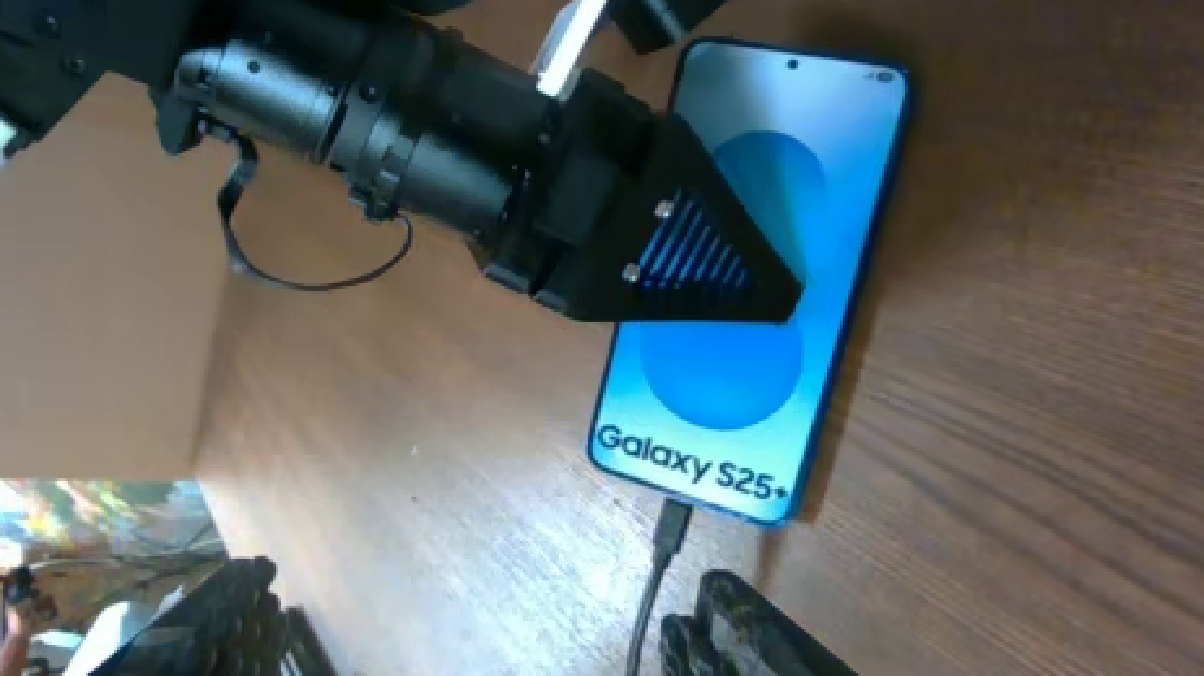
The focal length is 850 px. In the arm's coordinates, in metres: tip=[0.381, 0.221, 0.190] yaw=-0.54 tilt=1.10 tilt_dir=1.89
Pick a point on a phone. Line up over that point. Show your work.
Phone: at (716, 386)
Spot straight below the gripper: (1169, 534)
Gap right in the image ≈ -0.118 m
Gap up in the image ≈ 0.043 m
Image right, in the arm's axes = (cos(yaw), sin(yaw)) = (cos(-0.54), sin(-0.54)) = (0.858, -0.514)
Image up, in the arm's axes = (-sin(yaw), cos(yaw)) = (0.514, 0.858)
Move = gap right * image right + gap up * image up = -0.118 * (0.858, -0.514) + 0.043 * (0.514, 0.858) = (-0.079, 0.098) m
New position = tip + move = (0.381, 0.221) + (-0.079, 0.098) = (0.302, 0.319) m
Distance to move = sqrt((-0.079)^2 + 0.098^2) = 0.126 m
Lined up before the move (within 0.02 m)? 0.126 >= 0.02, so no
